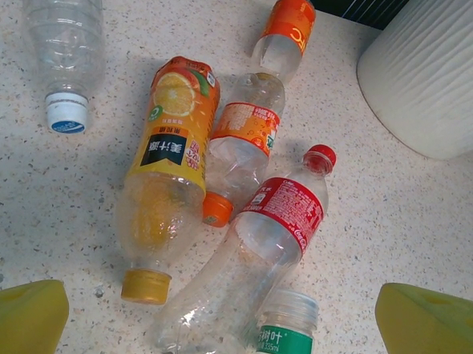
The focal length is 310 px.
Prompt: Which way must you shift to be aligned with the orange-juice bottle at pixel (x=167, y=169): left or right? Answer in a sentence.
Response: The side of the gripper that the orange-juice bottle at pixel (x=167, y=169) is on is the left.

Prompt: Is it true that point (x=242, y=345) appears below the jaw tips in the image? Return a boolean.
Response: True.

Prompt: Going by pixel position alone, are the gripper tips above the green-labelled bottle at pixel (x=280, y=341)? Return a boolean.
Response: True.

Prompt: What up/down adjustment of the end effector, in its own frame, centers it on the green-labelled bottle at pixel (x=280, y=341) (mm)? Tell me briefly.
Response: The gripper should go 121 mm down.

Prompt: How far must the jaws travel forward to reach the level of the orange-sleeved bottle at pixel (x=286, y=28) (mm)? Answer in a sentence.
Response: The axial distance from the jaws to the orange-sleeved bottle at pixel (x=286, y=28) is 335 mm.

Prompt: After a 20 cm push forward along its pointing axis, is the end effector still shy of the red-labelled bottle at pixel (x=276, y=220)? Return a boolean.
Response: false

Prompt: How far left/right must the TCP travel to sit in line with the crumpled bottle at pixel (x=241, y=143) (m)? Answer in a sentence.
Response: In the left-right direction, the crumpled bottle at pixel (x=241, y=143) is displaced from the claw by 0.017 m to the right.

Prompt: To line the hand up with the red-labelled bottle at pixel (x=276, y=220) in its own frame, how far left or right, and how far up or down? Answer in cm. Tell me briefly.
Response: It's 4.2 cm to the right and 5.8 cm down.

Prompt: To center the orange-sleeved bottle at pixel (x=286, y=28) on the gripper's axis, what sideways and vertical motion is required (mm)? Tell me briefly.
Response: Move 74 mm to the right and 70 mm up.

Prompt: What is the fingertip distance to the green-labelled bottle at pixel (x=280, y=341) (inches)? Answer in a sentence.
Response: Measured from the fingertips, the green-labelled bottle at pixel (x=280, y=341) is 5.8 in away.

